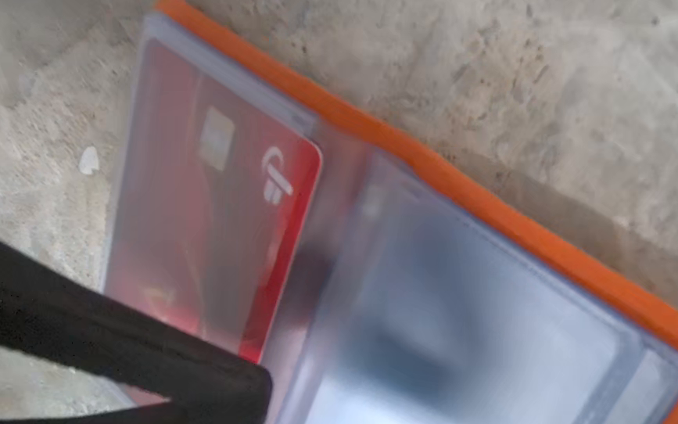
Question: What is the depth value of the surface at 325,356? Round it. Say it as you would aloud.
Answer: twelve centimetres

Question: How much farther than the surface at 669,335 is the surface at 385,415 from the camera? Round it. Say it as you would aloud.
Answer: three centimetres

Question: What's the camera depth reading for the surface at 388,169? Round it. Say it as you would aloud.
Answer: eleven centimetres

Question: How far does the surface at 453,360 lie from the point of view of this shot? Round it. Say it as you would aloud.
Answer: ten centimetres

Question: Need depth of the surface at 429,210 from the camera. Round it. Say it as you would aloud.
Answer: ten centimetres

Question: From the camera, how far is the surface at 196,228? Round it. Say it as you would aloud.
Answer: thirteen centimetres

